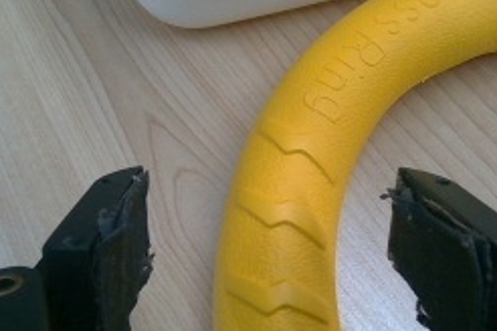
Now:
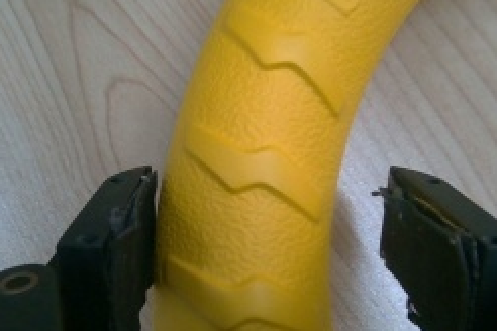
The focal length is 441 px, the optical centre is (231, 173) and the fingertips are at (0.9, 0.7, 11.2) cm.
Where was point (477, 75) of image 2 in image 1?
[435, 162]
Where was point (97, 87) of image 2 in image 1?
[168, 175]
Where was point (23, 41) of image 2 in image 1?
[117, 146]
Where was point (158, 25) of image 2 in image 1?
[210, 134]
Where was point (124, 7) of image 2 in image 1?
[186, 122]
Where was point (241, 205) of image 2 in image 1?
[274, 235]
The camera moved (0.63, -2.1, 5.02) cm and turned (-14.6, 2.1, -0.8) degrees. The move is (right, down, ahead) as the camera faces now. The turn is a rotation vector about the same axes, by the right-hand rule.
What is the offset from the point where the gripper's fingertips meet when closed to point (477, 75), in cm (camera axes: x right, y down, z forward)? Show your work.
Match in image 1: (435, 162)
Lens distortion: small
Without the rotation = (435, 162) rotated by (14.6, -2.1, 0.8) degrees = (424, 50)
Parallax in x = 424 - 477 = -53 px
Pixels from centre = 424 - 231 = 193 px
Depth = (focal length * move right - pixels from centre * move ahead) / parallax = (441 * 0.63 - 193 * 5.02) / (-53) = (277.83 - 968.86) / (-53) = -691.03 / (-53) = 13.0 cm
Right of the camera = (x - centre x) * depth / focal length = (477 - 231) * 13.0 / 441 = 7.3 cm
Down from the camera = (y - centre y) * depth / focal length = (75 - 173) * 13.0 / 441 = -2.9 cm
From the fingertips = (right, down, depth) - fingertips = (7.3, -2.9, 13.0) - (0.9, 0.7, 11.2) = (6.4, -3.6, 1.8) cm
Would the fingertips close on that exact spot? no
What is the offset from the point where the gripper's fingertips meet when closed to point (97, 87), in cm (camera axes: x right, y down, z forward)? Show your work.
Match in image 1: (168, 175)
Lens distortion: small
Without the rotation = (168, 175) rotated by (14.6, -2.1, 0.8) degrees = (150, 59)
Parallax in x = 150 - 97 = 53 px
Pixels from centre = 150 - 231 = -81 px
Depth = (focal length * move right - pixels from centre * move ahead) / parallax = (441 * 0.63 - (-81) * 5.02) / 53 = (277.83 - (-406.62)) / 53 = 684.45 / 53 = 12.9 cm
Right of the camera = (x - centre x) * depth / focal length = (97 - 231) * 12.9 / 441 = -3.9 cm
Down from the camera = (y - centre y) * depth / focal length = (87 - 173) * 12.9 / 441 = -2.5 cm
From the fingertips = (right, down, depth) - fingertips = (-3.9, -2.5, 12.9) - (0.9, 0.7, 11.2) = (-4.8, -3.2, 1.7) cm
Would the fingertips close on that exact spot? no
